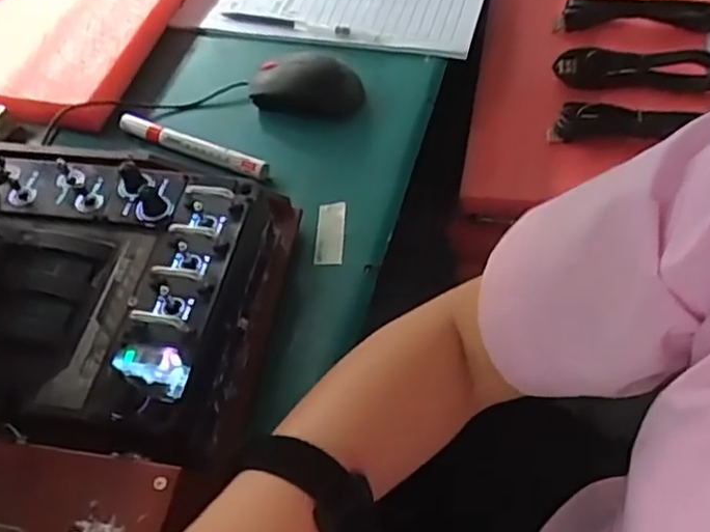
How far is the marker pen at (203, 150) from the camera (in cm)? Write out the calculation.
Edge pixels: (119, 120), (269, 174)
Real size across the line of sight ≈ 13.1 cm
Size in the image = √((269 - 119)² + (174 - 120)²) = 159 px
Focal length ≈ 700 px
Depth = focal length × real size / size in the image = 700 × 13.1 / 159 = 57.7 cm
